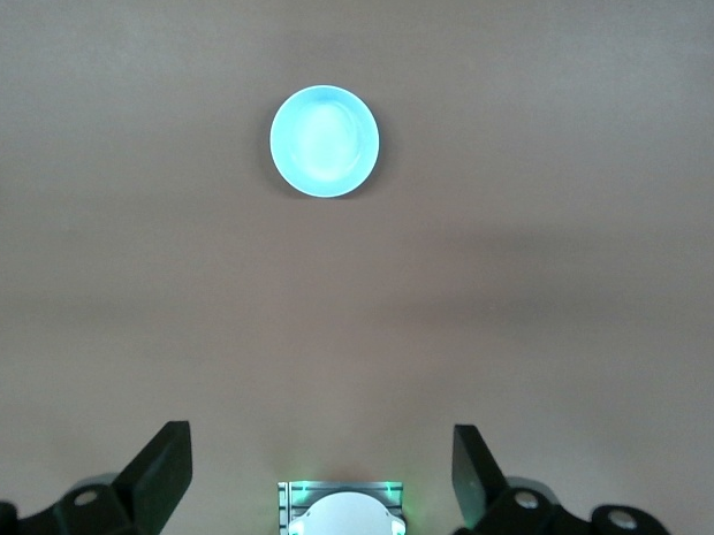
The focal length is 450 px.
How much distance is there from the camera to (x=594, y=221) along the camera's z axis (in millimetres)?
579

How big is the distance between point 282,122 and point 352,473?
20.75 inches

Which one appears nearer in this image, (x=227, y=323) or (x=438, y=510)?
(x=227, y=323)

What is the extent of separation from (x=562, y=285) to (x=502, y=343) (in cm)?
11.4

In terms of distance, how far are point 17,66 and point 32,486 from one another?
0.600 m

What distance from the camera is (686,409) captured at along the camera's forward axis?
67.9 centimetres

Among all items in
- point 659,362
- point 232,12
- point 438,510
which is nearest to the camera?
point 232,12

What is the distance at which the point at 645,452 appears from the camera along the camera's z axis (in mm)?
703

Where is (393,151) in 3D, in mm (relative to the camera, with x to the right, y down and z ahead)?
(44, -141, 542)

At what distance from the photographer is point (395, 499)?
712mm

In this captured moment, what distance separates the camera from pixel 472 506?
0.124m

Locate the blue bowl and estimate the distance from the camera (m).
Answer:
[325, 142], 0.534 m

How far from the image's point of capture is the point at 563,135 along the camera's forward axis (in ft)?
1.782

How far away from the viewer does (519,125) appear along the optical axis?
1.763 ft

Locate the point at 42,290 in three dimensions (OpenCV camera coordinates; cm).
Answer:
(-41.1, 3.0, 57.6)

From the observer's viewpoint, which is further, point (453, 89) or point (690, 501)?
point (690, 501)

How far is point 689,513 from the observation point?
0.747m

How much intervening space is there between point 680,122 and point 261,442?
70.8cm
